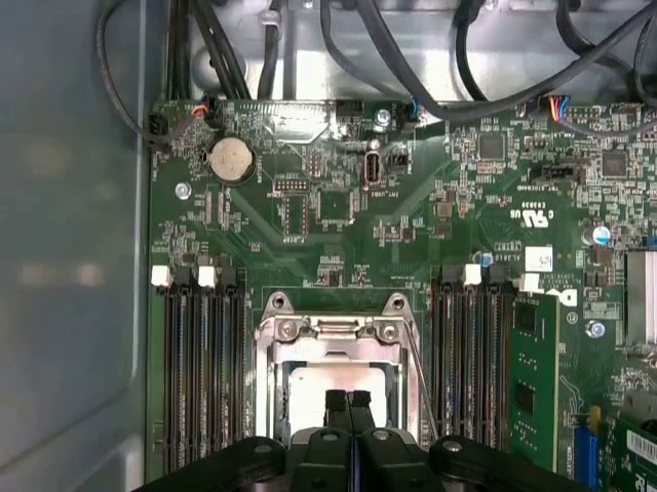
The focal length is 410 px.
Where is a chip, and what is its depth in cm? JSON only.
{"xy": [491, 142], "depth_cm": 19.2}
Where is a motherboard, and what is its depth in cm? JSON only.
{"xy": [332, 236], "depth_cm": 19.2}
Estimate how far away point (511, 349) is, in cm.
18.1
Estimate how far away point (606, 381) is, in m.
0.188
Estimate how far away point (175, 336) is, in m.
0.190
